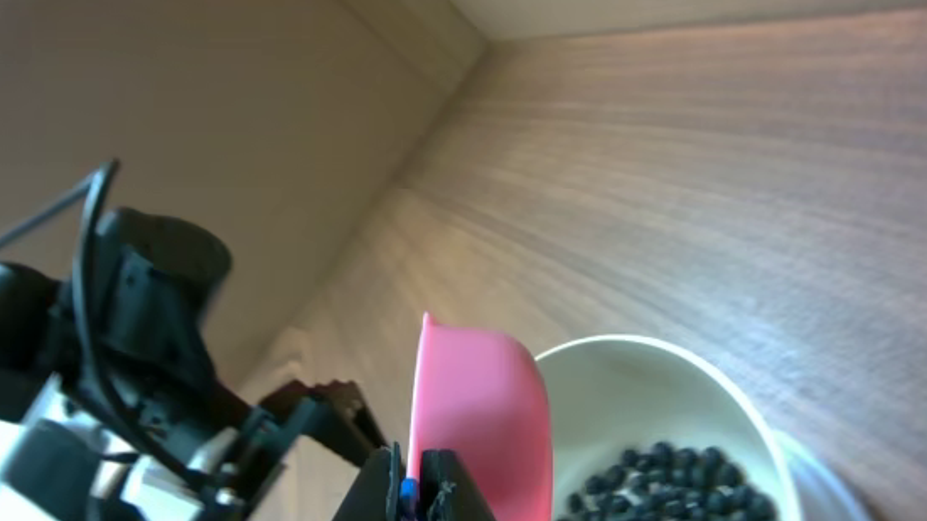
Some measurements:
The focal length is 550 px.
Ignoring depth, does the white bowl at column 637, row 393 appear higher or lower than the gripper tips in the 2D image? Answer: Higher
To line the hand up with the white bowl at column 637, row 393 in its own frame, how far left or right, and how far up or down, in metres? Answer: Right by 0.10 metres and down by 0.08 metres
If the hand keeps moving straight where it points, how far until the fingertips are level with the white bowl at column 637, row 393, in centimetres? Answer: 14 centimetres
